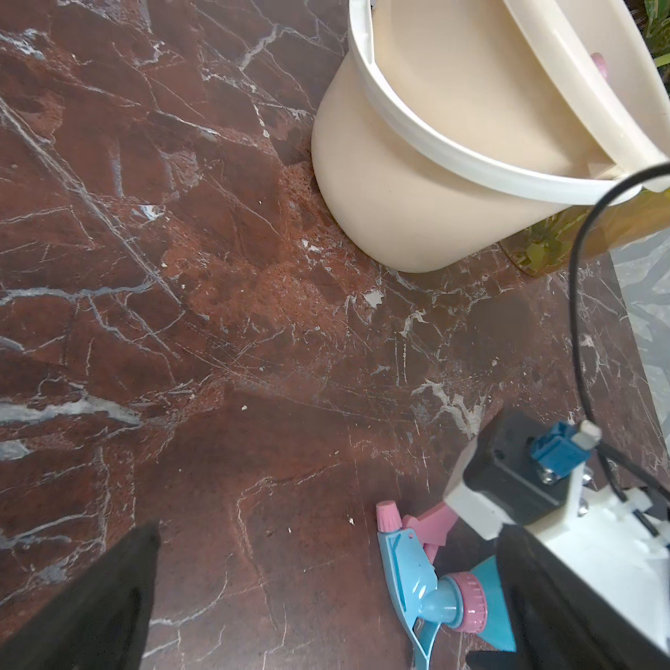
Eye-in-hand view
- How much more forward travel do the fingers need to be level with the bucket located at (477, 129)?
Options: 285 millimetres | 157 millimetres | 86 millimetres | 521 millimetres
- 157 millimetres
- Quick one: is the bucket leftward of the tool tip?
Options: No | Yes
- No
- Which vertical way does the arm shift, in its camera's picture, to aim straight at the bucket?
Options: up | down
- up
